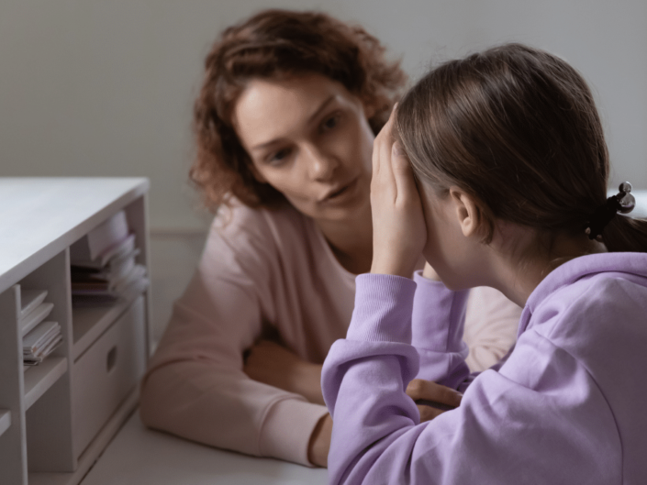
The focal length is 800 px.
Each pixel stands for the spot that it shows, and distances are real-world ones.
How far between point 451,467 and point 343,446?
14cm

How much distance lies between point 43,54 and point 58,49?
4cm

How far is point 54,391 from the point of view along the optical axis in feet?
3.56

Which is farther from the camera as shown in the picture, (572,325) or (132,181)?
(132,181)

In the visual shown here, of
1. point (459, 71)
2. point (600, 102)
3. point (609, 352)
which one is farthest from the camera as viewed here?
point (600, 102)

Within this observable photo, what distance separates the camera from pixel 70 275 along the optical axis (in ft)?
3.72

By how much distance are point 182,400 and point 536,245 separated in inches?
24.2

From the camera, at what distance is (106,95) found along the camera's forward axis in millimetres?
1880

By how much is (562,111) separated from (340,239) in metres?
0.72

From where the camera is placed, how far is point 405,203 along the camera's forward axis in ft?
2.93

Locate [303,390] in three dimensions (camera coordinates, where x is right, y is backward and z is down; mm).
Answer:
(-32, -1301, 238)

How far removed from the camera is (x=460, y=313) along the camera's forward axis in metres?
1.08

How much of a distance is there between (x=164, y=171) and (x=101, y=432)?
32.7 inches

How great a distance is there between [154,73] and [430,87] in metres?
1.14

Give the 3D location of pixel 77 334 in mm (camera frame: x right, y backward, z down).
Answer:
(-343, -1149, 128)

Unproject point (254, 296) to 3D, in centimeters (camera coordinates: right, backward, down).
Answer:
(-12, -139, 9)

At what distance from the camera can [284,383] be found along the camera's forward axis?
52.3 inches

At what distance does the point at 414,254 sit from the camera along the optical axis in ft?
2.96

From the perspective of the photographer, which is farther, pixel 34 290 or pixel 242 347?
pixel 242 347

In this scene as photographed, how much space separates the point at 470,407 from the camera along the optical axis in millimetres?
725

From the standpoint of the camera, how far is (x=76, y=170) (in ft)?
6.33

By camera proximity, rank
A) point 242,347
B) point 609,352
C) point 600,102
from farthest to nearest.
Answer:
1. point 600,102
2. point 242,347
3. point 609,352
